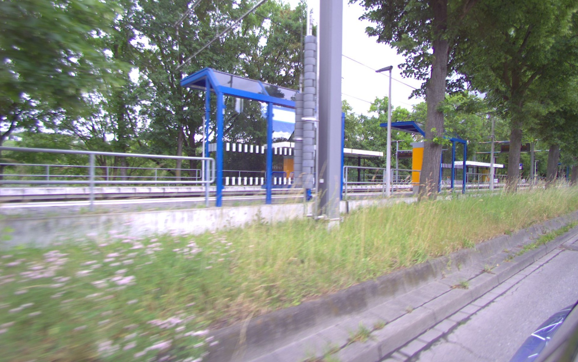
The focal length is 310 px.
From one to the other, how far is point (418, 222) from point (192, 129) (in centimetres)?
1759

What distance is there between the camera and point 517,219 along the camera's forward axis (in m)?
7.00

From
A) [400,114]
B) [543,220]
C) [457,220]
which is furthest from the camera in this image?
[400,114]

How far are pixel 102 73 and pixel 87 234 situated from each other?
2.29 meters

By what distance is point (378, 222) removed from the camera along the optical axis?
20.2 feet

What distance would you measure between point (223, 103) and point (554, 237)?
801cm

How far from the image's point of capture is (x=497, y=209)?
272 inches

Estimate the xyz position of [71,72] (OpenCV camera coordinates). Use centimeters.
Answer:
(-229, -109, 329)

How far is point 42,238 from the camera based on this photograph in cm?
415

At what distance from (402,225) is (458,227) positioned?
97 cm

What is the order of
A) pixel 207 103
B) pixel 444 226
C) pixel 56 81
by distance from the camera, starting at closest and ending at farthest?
pixel 56 81, pixel 444 226, pixel 207 103

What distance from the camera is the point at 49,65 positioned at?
117 inches

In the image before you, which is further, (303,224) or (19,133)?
(19,133)

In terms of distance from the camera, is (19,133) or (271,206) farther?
(19,133)

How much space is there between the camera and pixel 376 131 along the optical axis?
136 ft

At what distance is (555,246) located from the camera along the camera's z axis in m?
6.85

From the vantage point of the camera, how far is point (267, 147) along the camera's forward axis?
22.2ft

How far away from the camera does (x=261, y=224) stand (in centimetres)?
611

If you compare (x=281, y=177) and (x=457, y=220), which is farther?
(x=281, y=177)

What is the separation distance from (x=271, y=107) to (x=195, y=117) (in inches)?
470

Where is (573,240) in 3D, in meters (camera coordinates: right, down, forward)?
(6.96, 1.41, 7.63)

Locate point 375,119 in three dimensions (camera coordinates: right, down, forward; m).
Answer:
(11.66, -8.04, 42.27)

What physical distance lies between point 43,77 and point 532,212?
34.2 feet
